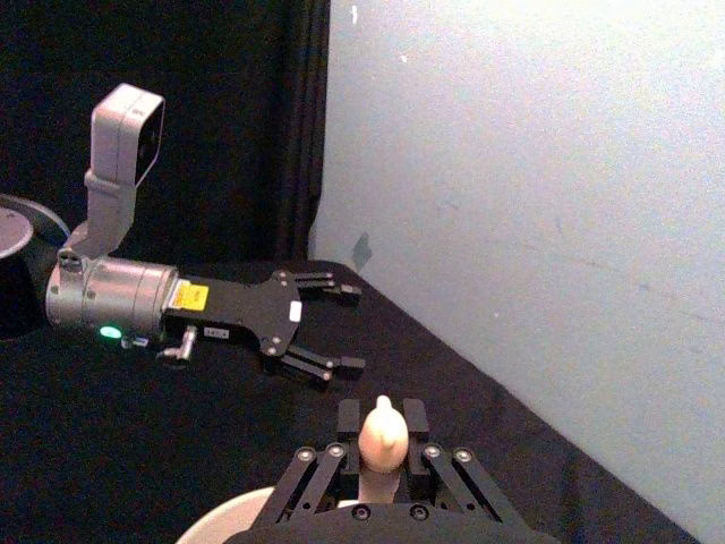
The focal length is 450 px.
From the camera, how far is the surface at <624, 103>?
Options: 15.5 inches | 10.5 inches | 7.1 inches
15.5 inches
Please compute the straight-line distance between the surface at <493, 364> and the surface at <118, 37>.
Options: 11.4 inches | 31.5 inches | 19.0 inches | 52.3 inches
31.5 inches
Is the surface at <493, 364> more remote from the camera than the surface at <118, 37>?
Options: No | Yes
No
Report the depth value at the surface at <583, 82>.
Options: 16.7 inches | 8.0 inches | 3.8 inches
16.7 inches
